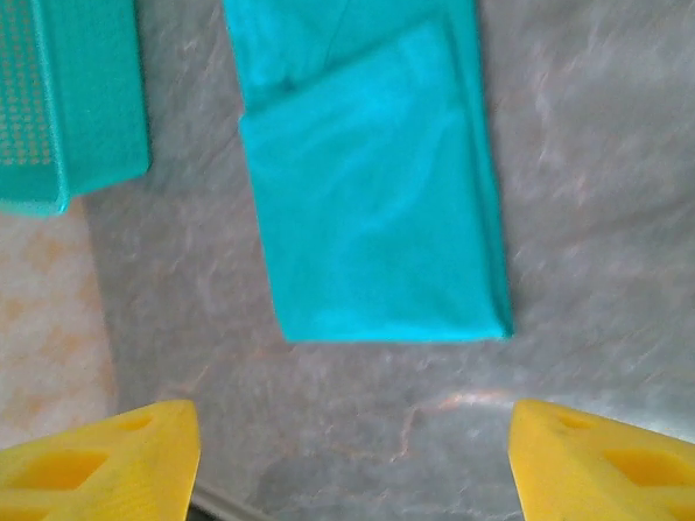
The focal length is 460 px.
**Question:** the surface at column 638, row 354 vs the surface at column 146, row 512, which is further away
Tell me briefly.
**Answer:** My answer is the surface at column 638, row 354.

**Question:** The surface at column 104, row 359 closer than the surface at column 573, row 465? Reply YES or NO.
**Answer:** NO.

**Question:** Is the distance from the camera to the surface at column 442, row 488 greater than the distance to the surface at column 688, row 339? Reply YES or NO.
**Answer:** YES.

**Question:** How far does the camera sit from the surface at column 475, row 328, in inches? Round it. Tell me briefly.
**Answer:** 11 inches or so.

